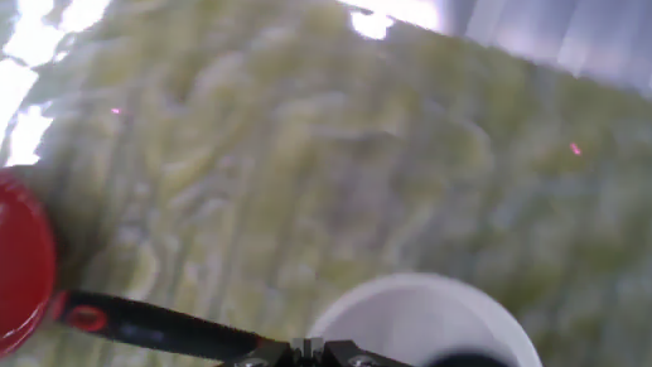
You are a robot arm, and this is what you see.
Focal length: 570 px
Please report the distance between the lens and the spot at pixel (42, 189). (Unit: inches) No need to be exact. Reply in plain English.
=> In this image, the depth of the spot at pixel (42, 189) is roughly 20in.
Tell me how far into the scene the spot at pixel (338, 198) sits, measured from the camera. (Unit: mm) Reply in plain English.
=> The spot at pixel (338, 198) sits 499mm from the camera.
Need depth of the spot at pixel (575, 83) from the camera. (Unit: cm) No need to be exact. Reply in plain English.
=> The z-distance from the camera to the spot at pixel (575, 83) is 49cm.
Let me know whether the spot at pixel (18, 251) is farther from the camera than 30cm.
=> Yes
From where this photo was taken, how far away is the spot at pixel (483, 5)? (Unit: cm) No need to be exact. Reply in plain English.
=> The spot at pixel (483, 5) is at a depth of 49cm.
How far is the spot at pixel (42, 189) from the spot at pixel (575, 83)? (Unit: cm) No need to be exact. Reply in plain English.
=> The direct distance between the spot at pixel (42, 189) and the spot at pixel (575, 83) works out to 47cm.
